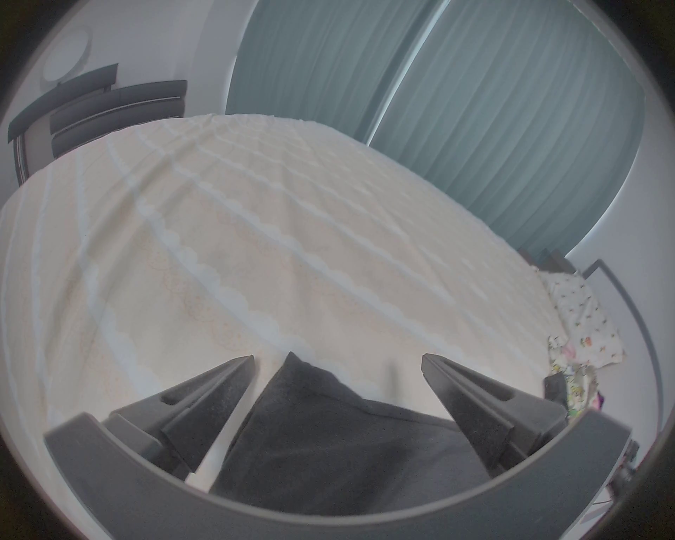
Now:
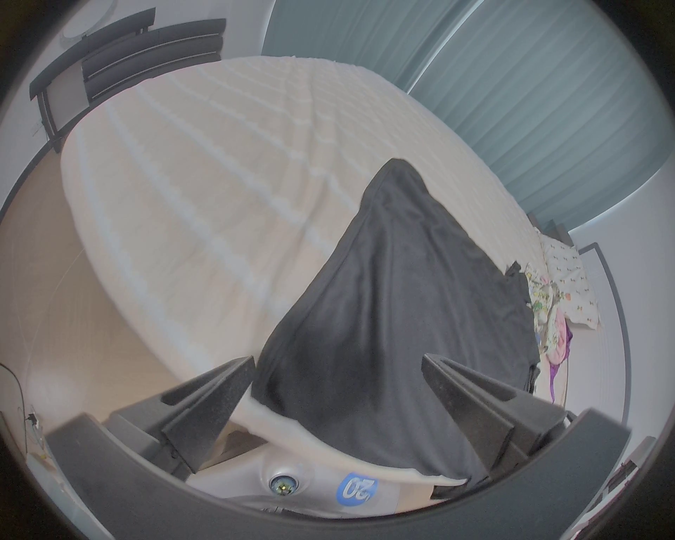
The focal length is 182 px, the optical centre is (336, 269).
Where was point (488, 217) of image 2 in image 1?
[496, 311]
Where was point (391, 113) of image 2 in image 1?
[323, 166]
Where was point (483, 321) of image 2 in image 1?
out of view
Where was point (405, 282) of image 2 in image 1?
out of view
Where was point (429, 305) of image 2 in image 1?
out of view
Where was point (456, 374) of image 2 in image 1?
on the gripper
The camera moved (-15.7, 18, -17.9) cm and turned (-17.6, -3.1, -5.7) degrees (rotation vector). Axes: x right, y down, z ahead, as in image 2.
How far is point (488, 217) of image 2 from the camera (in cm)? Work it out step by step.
In image 1: (496, 311)
Lens distortion: too large to triangulate
Depth by eye ≈ 43.1 cm
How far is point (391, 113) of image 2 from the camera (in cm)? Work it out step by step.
In image 1: (323, 166)
Lens distortion: too large to triangulate
Depth by eye ≈ 45.1 cm
